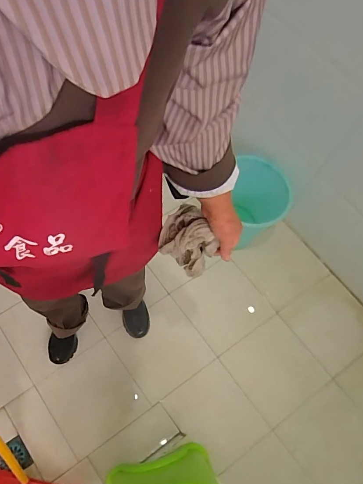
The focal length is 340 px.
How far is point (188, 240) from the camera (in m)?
0.638
